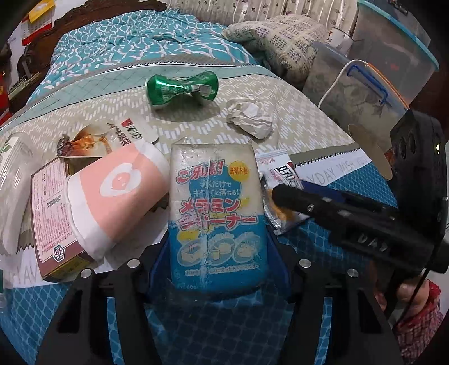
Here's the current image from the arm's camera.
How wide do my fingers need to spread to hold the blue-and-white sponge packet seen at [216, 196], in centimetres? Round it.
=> 6
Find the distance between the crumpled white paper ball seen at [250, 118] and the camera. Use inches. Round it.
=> 8
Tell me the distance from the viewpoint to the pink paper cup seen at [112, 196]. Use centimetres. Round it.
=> 10
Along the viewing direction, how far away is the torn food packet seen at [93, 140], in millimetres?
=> 155
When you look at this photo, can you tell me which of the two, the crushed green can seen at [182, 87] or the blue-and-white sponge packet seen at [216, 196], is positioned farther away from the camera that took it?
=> crushed green can
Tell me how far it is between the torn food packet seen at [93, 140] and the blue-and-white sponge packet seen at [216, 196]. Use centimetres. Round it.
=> 17
